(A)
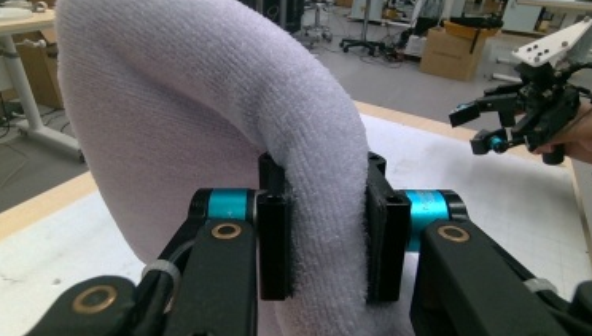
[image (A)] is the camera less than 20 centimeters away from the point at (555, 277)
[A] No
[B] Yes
[A] No
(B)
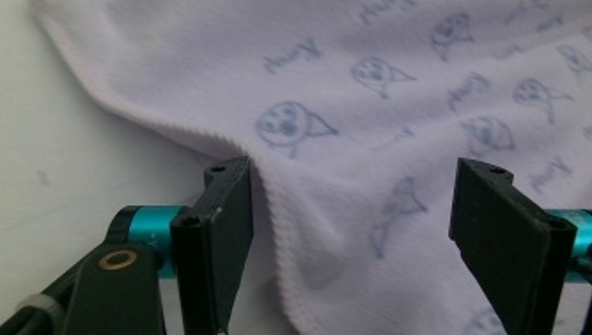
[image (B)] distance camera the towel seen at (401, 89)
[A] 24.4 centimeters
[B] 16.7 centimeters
[B] 16.7 centimeters
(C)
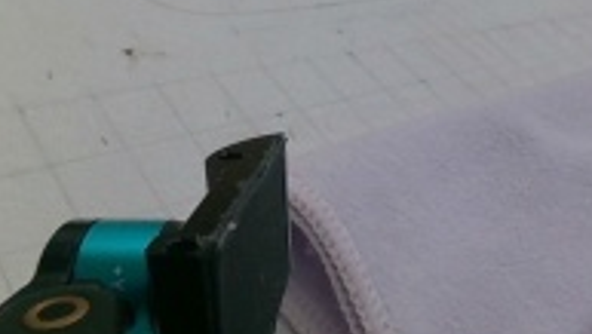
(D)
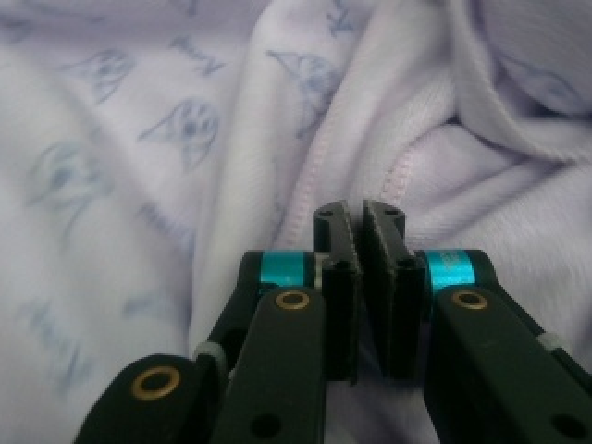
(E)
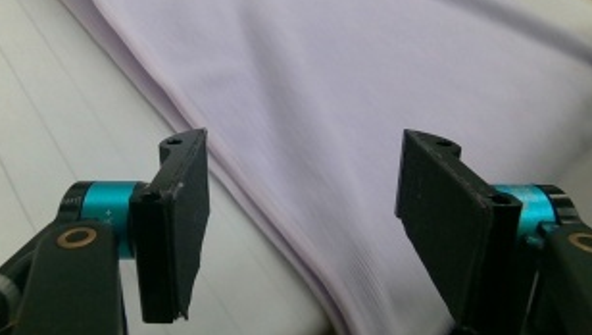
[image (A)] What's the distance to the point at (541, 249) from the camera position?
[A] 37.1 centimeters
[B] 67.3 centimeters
[A] 37.1 centimeters
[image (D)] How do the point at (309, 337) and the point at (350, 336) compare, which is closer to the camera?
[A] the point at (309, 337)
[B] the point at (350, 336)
[A] the point at (309, 337)
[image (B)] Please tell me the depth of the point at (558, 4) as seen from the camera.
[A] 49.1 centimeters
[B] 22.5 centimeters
[B] 22.5 centimeters
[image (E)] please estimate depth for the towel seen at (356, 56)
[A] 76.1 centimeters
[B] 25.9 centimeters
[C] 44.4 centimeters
[B] 25.9 centimeters
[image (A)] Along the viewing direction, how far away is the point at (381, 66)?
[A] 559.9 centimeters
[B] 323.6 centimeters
[B] 323.6 centimeters
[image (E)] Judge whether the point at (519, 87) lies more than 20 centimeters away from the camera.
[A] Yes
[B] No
[A] Yes
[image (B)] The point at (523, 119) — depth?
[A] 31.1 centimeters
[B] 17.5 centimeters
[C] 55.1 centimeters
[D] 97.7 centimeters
[B] 17.5 centimeters
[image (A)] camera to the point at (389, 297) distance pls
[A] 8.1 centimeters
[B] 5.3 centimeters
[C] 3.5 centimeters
[A] 8.1 centimeters
